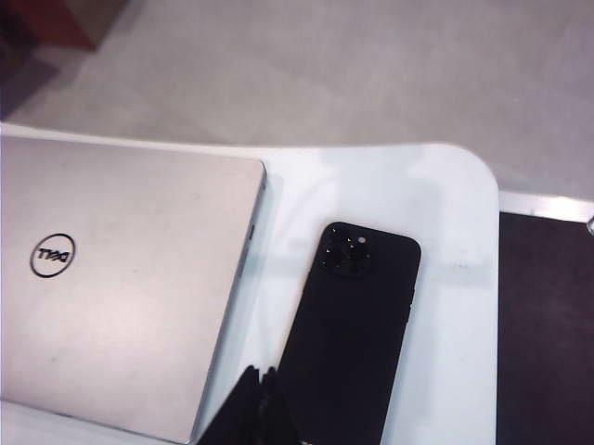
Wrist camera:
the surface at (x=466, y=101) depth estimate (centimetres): 122
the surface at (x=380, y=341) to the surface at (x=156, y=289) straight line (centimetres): 18
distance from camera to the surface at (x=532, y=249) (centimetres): 51
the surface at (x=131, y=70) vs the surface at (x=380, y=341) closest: surface at (x=380, y=341)
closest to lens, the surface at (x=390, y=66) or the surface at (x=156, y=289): surface at (x=156, y=289)
